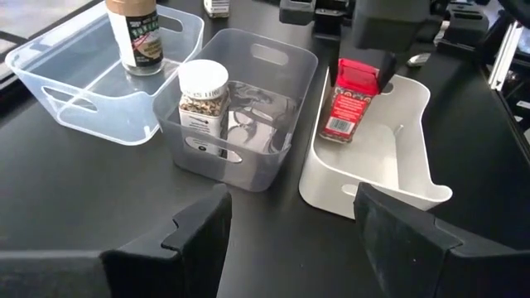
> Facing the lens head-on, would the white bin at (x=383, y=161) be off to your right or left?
left
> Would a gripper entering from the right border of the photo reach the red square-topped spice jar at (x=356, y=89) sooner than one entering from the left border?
yes
